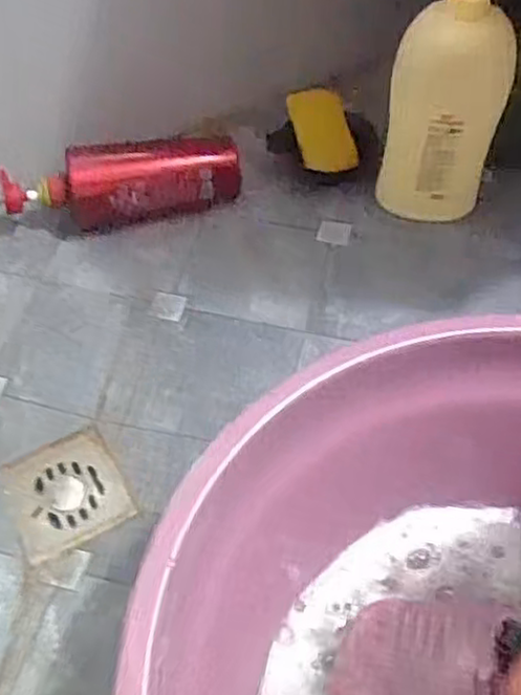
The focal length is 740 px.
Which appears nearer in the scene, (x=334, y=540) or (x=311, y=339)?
(x=334, y=540)

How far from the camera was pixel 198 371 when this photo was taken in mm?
718

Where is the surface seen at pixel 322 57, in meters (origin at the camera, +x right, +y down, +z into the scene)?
(0.072, -0.343, 0.883)

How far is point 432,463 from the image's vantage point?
59.0 centimetres

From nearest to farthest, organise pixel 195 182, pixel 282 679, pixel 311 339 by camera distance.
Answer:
pixel 282 679 → pixel 311 339 → pixel 195 182

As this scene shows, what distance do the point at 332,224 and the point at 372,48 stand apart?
21.6 centimetres

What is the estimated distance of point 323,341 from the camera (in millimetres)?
735

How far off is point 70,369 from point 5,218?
0.24m

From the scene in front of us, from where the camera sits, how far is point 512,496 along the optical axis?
0.61 metres

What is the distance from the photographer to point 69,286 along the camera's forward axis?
0.78m

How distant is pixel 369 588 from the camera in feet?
1.85

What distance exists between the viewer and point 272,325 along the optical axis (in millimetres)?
749

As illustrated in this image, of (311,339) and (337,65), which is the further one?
(337,65)

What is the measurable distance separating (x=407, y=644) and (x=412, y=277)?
402 millimetres

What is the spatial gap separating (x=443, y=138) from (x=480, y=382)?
12.04 inches

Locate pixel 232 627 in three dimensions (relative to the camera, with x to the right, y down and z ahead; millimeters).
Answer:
(-19, 182, 484)

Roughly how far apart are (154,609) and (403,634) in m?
0.20

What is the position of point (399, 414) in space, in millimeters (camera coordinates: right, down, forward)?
(102, 49, 554)

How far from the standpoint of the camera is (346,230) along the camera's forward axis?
0.83 meters

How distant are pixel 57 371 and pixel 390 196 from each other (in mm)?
400

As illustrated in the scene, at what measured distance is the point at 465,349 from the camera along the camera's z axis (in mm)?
535

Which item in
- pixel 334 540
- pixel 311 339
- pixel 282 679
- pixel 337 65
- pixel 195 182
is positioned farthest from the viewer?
pixel 337 65

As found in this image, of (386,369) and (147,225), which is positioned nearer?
(386,369)
